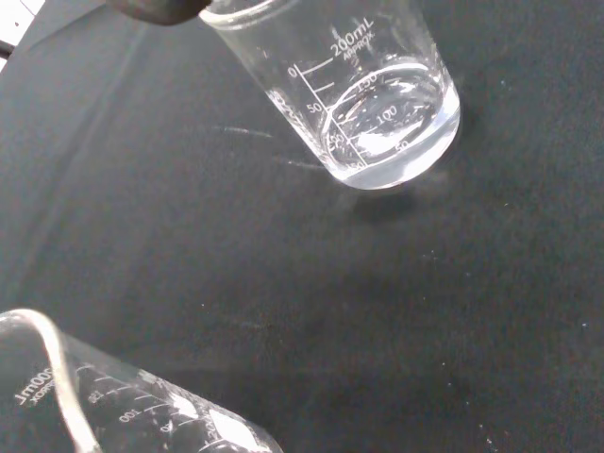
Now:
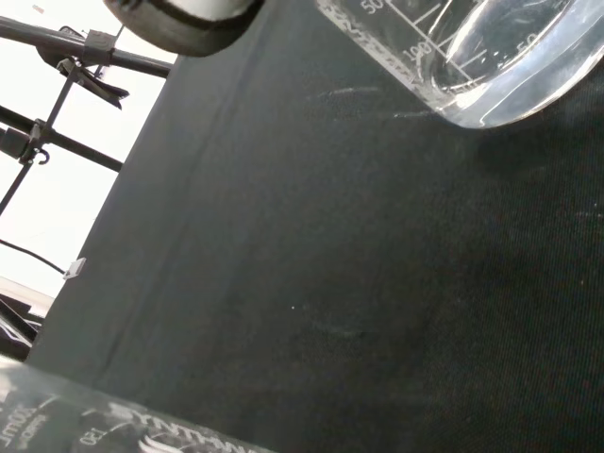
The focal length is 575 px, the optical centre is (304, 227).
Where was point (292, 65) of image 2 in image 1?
[179, 91]
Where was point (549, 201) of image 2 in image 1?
[405, 246]
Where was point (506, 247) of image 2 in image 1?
[377, 273]
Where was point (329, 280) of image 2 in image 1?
[238, 285]
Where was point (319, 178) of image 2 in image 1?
[220, 201]
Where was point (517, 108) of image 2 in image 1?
[384, 180]
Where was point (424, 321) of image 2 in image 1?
[320, 318]
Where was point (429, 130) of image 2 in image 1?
[319, 181]
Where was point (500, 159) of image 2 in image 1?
[372, 212]
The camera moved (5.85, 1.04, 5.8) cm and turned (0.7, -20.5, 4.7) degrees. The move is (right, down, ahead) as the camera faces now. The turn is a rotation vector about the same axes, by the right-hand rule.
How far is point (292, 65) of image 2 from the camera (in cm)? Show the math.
Same point in image 1: (179, 91)
Lens distortion: small
Corrected for the turn = (179, 91) rotated by (-0.7, 20.5, -4.7) degrees = (377, 103)
Disparity in x = 377 - 292 = 85 px
Pixels from centre = 377 - 304 = 73 px
Depth = (focal length * move right - pixels from centre * move ahead) / disparity = (575 * 5.85 - 73 * 5.8) / 85 = (3363.75 - 423.4) / 85 = 2940.35 / 85 = 34.6 cm
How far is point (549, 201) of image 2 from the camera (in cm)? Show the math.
Same point in image 1: (405, 246)
Lens distortion: small
Corrected for the turn = (405, 246) rotated by (-0.7, 20.5, -4.7) degrees = (644, 237)
Disparity in x = 644 - 549 = 95 px
Pixels from centre = 644 - 304 = 340 px
Depth = (focal length * move right - pixels from centre * move ahead) / disparity = (575 * 5.85 - 340 * 5.8) / 95 = (3363.75 - 1972) / 95 = 1391.75 / 95 = 14.7 cm
